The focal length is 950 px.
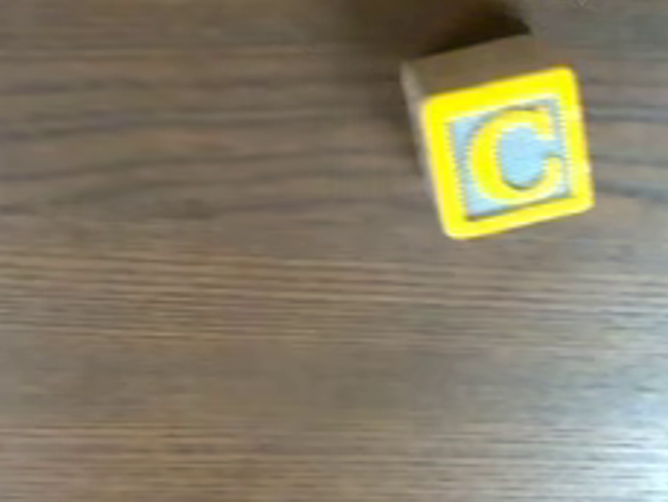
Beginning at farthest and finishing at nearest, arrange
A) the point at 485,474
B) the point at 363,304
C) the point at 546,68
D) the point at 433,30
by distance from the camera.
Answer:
the point at 485,474
the point at 363,304
the point at 433,30
the point at 546,68

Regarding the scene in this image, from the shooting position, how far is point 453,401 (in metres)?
0.238

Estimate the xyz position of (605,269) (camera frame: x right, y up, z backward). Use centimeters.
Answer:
(6.6, -0.4, -22.5)

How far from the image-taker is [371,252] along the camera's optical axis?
0.723ft

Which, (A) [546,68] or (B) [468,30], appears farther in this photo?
(B) [468,30]

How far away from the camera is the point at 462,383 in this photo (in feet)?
0.775

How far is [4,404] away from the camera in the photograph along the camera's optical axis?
23.3 cm

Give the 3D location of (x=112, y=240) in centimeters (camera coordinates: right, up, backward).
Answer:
(-4.9, 0.3, -21.6)

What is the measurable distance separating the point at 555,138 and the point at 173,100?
0.267ft

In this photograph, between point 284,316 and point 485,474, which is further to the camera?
point 485,474

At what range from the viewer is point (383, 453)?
0.244m

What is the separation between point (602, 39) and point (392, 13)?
0.154ft

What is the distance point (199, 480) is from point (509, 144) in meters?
0.122

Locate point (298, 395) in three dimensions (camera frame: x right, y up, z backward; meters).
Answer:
(-0.008, -0.035, -0.235)

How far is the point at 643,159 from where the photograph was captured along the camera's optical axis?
0.213 meters

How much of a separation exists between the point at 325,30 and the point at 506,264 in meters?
0.070

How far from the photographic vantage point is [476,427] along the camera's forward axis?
242mm

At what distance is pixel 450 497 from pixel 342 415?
0.039 m

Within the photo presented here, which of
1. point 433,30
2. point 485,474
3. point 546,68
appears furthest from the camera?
point 485,474

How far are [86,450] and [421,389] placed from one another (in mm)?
82

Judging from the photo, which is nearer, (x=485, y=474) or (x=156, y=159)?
(x=156, y=159)

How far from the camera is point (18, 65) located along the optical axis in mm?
199

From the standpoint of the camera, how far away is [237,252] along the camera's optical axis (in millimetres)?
219
